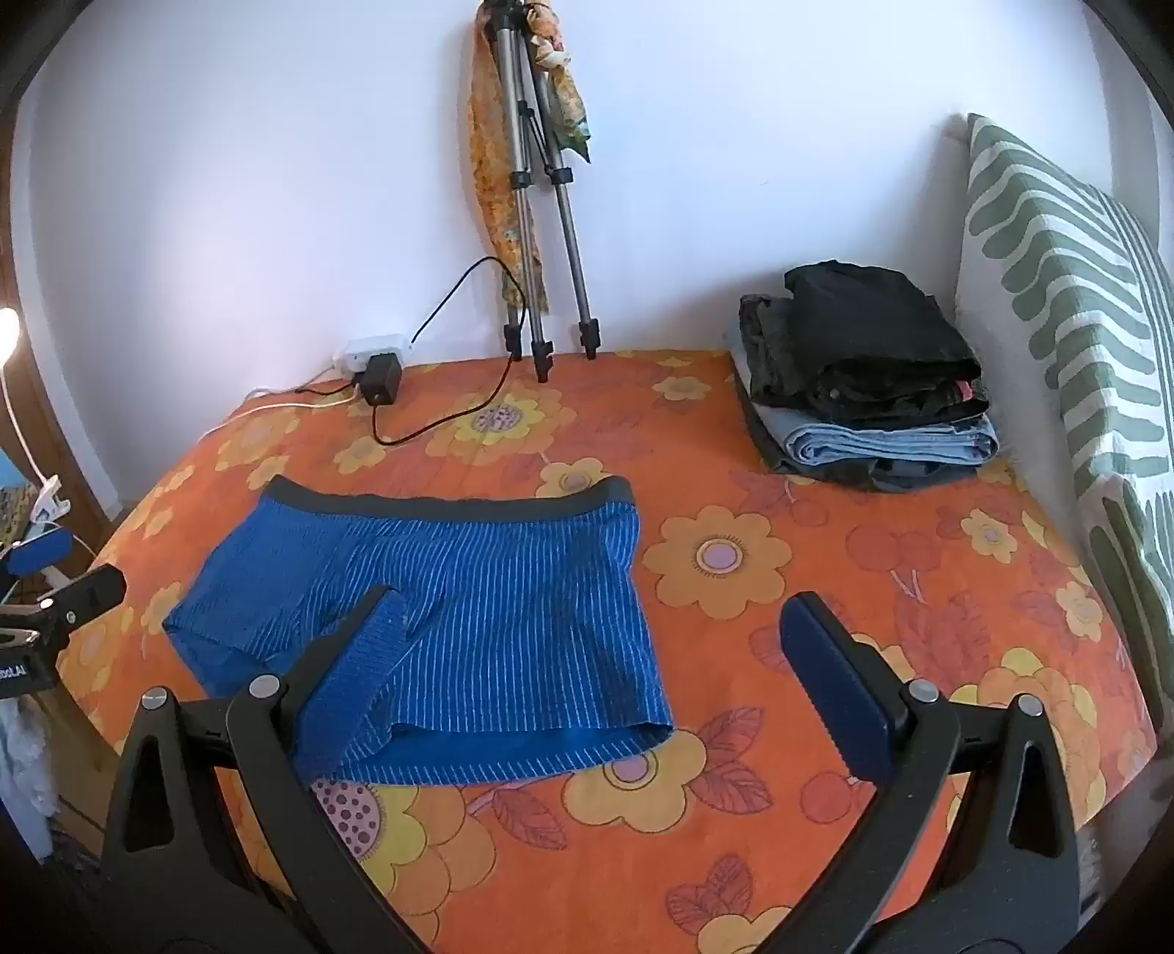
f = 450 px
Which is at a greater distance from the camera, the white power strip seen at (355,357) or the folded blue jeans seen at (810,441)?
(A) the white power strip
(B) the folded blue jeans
A
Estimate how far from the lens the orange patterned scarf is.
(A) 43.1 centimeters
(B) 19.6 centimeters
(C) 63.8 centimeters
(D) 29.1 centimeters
A
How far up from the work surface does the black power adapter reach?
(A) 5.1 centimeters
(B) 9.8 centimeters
A
